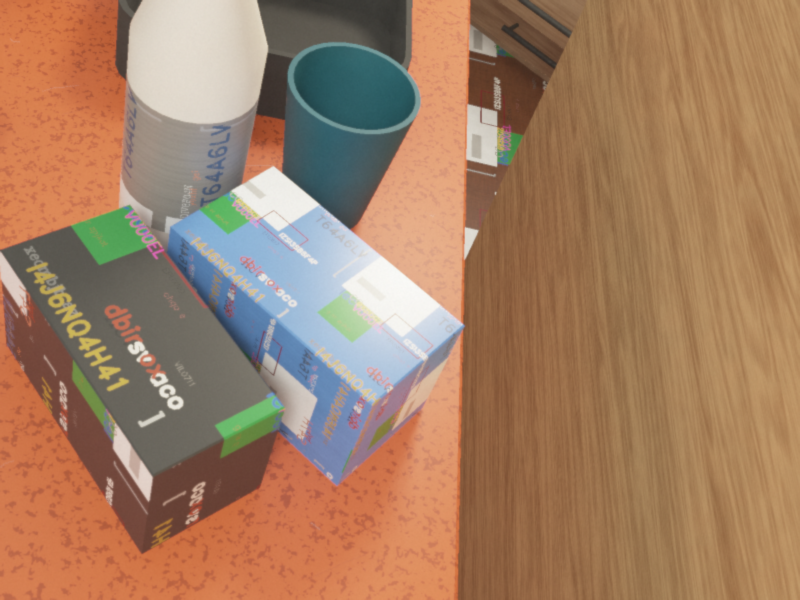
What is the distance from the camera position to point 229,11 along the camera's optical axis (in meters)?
0.410

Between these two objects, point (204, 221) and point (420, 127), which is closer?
point (204, 221)

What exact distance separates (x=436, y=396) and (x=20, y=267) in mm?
217

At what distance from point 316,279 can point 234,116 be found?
82 millimetres

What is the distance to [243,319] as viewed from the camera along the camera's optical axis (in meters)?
0.453

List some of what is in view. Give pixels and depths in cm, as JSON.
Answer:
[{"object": "cup", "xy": [349, 101], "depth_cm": 56.8}]

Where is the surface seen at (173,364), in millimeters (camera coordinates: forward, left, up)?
(410, 93, -27)

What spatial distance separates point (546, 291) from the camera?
0.793m

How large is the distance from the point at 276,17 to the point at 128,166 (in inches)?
9.81

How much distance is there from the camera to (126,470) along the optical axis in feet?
1.316

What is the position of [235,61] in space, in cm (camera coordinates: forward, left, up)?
(42.4, 7.0, 10.2)

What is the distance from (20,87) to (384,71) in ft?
0.714

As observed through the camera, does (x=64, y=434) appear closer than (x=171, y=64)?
No

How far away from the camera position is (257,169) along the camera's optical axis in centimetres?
59.4

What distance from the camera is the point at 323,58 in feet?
1.781

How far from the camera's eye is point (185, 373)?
0.409 metres

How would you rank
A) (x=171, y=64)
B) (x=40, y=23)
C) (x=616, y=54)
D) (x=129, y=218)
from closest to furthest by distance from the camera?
1. (x=171, y=64)
2. (x=129, y=218)
3. (x=40, y=23)
4. (x=616, y=54)

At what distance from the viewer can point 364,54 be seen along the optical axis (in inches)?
21.53
